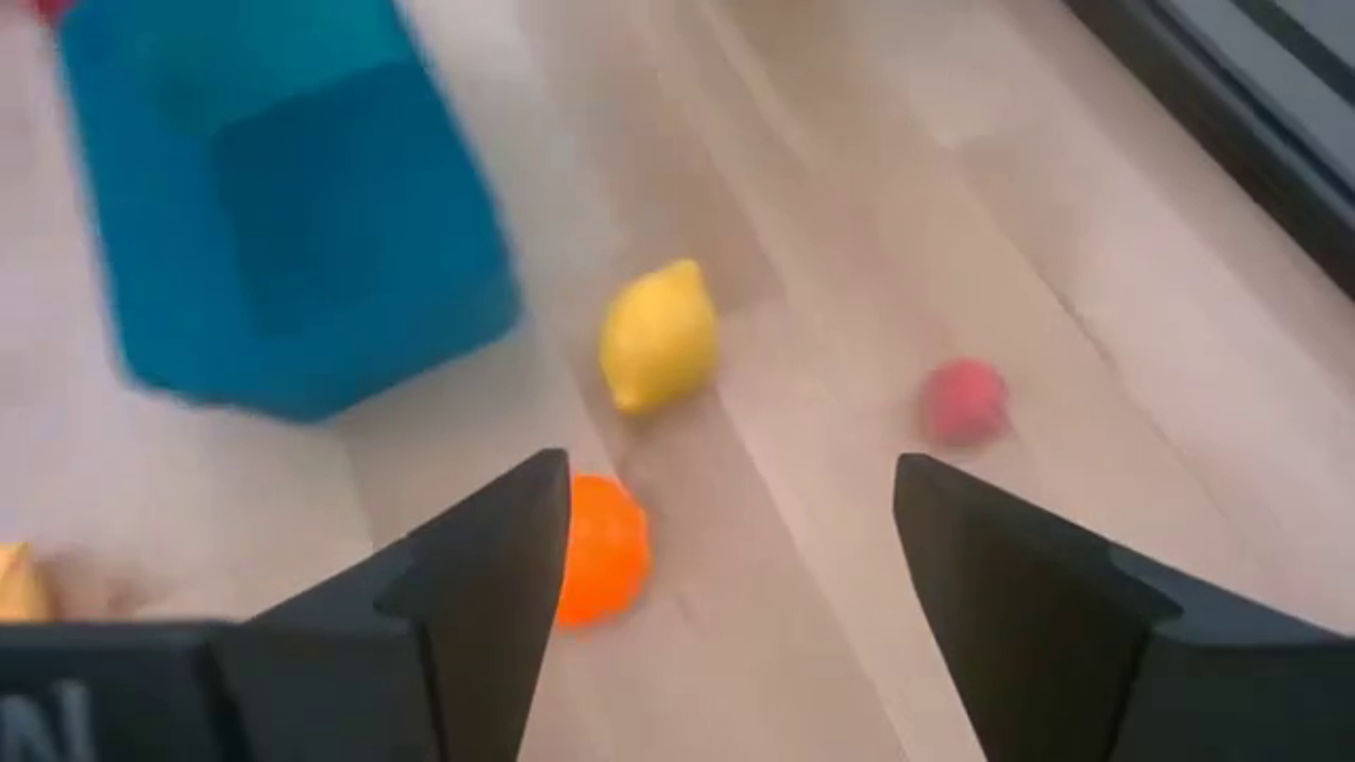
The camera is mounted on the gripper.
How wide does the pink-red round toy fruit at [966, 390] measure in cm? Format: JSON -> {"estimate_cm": 2.9}
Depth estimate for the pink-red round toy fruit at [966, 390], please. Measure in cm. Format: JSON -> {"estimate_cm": 25.2}
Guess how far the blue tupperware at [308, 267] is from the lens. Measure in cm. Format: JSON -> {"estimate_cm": 29.8}
